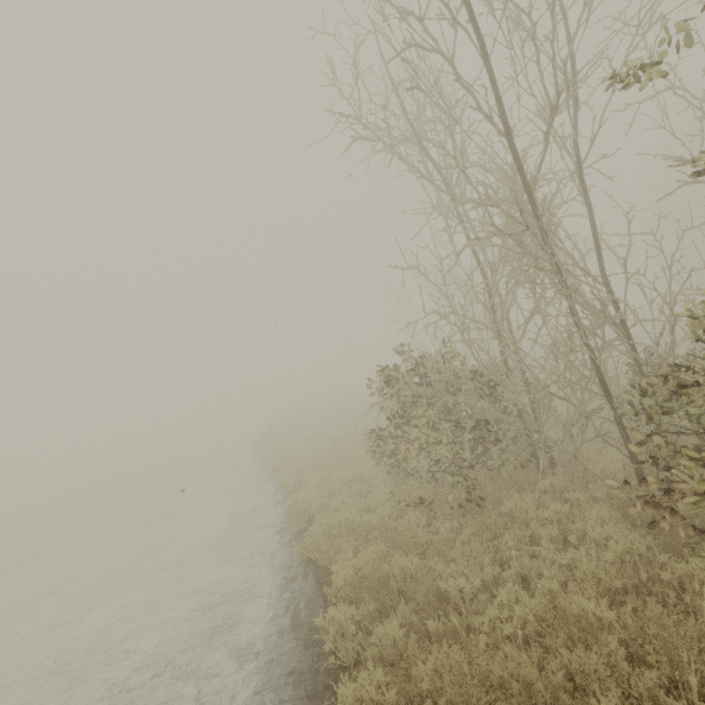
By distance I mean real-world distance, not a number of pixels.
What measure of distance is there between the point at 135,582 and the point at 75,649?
7.78 ft

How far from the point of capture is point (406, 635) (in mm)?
4792

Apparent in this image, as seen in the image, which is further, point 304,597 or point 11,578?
point 11,578

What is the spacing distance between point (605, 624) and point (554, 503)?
117 inches

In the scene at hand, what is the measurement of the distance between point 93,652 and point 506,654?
8.32 m

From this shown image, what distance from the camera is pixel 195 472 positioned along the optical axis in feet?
73.7

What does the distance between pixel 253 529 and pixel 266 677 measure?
5.96 metres

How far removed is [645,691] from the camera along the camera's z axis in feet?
11.6

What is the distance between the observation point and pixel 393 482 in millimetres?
10750

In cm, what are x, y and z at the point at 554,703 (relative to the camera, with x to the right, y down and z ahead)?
(198, 343, 377)

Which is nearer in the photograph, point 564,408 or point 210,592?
point 210,592

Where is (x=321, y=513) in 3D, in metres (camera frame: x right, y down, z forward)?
(-0.78, 4.00, 9.53)

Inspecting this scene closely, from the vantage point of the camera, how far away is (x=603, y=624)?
4.58m

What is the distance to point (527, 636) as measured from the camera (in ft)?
15.5

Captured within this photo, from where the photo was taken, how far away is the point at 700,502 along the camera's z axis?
3.63 meters

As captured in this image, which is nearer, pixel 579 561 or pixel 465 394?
pixel 579 561

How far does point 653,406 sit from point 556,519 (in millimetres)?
2729

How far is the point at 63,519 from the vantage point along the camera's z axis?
20164mm

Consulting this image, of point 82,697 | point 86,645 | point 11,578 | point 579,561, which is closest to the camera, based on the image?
point 579,561

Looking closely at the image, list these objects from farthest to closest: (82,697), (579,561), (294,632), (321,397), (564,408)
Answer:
1. (321,397)
2. (564,408)
3. (82,697)
4. (294,632)
5. (579,561)

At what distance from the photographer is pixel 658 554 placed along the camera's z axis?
15.4 feet

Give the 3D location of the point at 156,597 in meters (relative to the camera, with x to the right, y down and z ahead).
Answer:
(-4.71, 5.90, 9.30)
